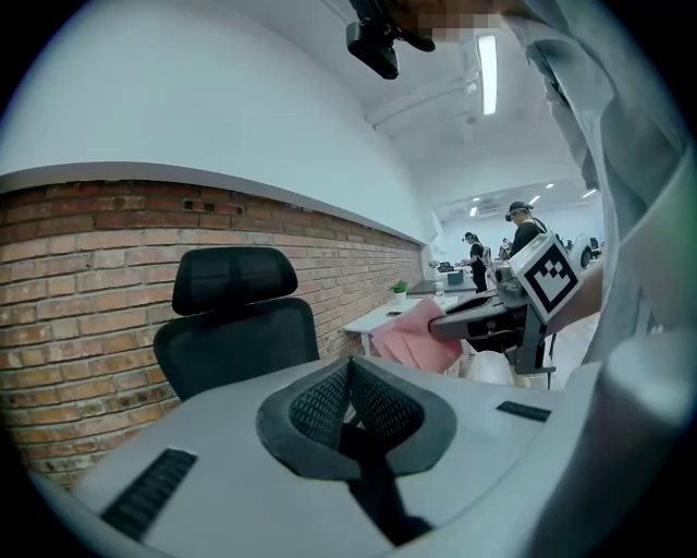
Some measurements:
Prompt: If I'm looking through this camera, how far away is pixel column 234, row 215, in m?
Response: 0.55 m

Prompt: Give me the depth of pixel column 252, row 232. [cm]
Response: 61 cm

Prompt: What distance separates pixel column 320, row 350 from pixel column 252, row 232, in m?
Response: 0.66 m

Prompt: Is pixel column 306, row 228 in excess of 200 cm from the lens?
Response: No

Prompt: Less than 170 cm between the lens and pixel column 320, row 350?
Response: Yes

